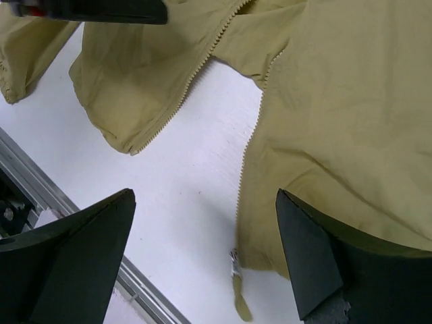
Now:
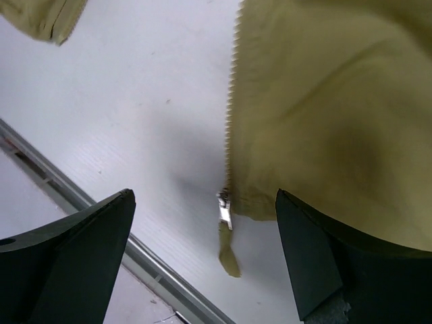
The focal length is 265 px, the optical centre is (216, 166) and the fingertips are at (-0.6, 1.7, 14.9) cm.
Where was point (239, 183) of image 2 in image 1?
[244, 245]
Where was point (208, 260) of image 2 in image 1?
[225, 309]
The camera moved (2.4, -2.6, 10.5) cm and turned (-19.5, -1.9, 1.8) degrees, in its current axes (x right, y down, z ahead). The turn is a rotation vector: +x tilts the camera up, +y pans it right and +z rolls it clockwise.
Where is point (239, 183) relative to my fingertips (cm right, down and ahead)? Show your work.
Match in image 1: (244, 245)
Lens distortion: small
Without the rotation = (244, 245) rotated by (19.5, 1.9, -1.8) degrees = (253, 152)
Shift in y = 152 - 183 = -31 px
Pixels from centre = 152 - 166 = -14 px
Depth = (focal length · move down - pixels from centre · move ahead) / shift = (265 · (-2.6) - (-14) · 10.5) / (-31) = (-689 - (-147)) / (-31) = -542 / (-31) = 17.5 cm
Right of the camera = (x - centre x) · depth / focal length = (239 - 216) · 17.5 / 265 = 1.5 cm
Down from the camera = (y - centre y) · depth / focal length = (183 - 166) · 17.5 / 265 = 1.1 cm
Offset = (right, down, depth) - fingertips = (1.5, 1.1, 17.5) - (-0.6, 1.7, 14.9) = (2.1, -0.6, 2.6) cm
Between the fingers? no
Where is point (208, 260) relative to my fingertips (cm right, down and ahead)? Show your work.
Match in image 1: (225, 309)
Lens distortion: small
Without the rotation = (225, 309) rotated by (19.5, 1.9, -1.8) degrees = (235, 207)
Shift in y = 207 - 260 = -53 px
Pixels from centre = 207 - 166 = 41 px
Depth = (focal length · move down - pixels from centre · move ahead) / shift = (265 · (-2.6) - 41 · 10.5) / (-53) = (-689 - 430.5) / (-53) = -1119.5 / (-53) = 21.1 cm
Right of the camera = (x - centre x) · depth / focal length = (208 - 216) · 21.1 / 265 = -0.6 cm
Down from the camera = (y - centre y) · depth / focal length = (260 - 166) · 21.1 / 265 = 7.5 cm
Offset = (right, down, depth) - fingertips = (-0.6, 7.5, 21.1) - (-0.6, 1.7, 14.9) = (0.0, 5.8, 6.2) cm
Between the fingers? no
